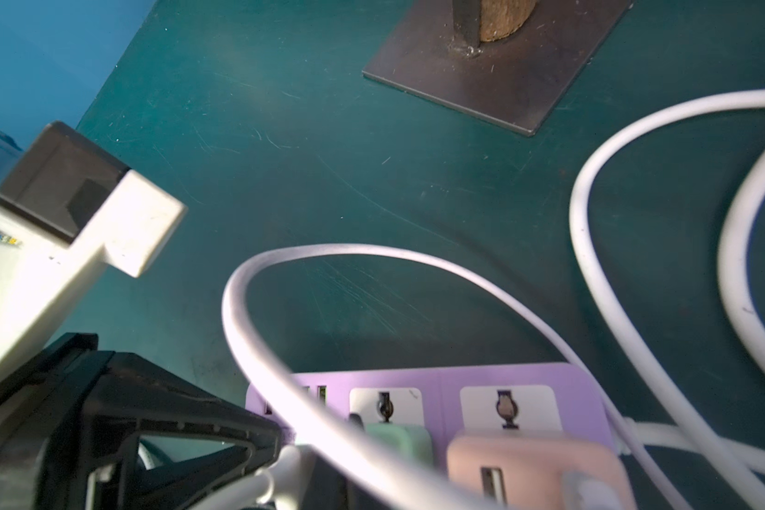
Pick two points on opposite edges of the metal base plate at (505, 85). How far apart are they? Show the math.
Real span ≈ 14.9 cm
Opposite edges: (364, 67), (581, 67)
Span in the image = 581 - 364 = 217 px
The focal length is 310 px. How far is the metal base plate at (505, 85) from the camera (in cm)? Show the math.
Depth = focal length · real span / span in the image = 310 · 14.9 / 217 = 21.3 cm
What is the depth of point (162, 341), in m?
0.254
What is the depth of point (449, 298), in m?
0.177
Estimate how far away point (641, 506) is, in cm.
12.2
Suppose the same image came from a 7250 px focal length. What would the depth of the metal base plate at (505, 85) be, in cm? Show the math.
Depth = focal length · real span / span in the image = 7250 · 14.9 / 217 = 497.8 cm
